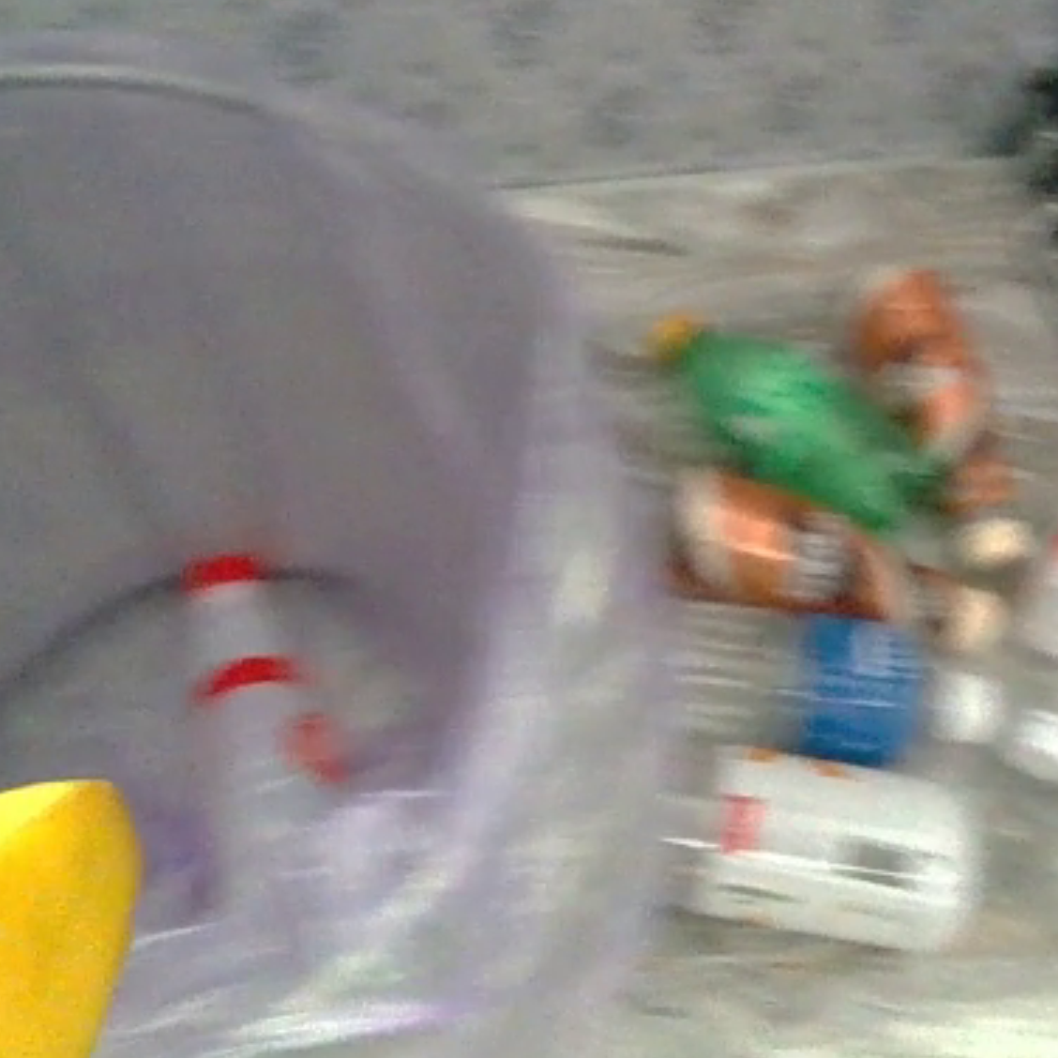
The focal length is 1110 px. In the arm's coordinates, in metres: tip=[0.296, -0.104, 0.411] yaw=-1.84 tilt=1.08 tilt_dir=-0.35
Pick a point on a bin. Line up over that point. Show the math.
Bin: at (91, 310)
Going straight down, the gripper lands at: (588, 1020)
Gap right in the image ~ -0.165 m
Gap up in the image ~ 0.210 m
Image right, in the arm's axes = (cos(yaw), sin(yaw)) = (cos(-1.84), sin(-1.84)) = (-0.266, -0.964)
Image up, in the arm's axes = (-sin(yaw), cos(yaw)) = (0.964, -0.266)
Move = gap right * image right + gap up * image up = -0.165 * (-0.266, -0.964) + 0.210 * (0.964, -0.266) = (0.246, 0.103) m
Goal = tip + move = (0.296, -0.104) + (0.246, 0.103) = (0.542, -0.001) m
Distance to move = sqrt(0.246**2 + 0.103**2) = 0.267 m
Lined up already (within 0.02 m)? 0.267 >= 0.02, so no
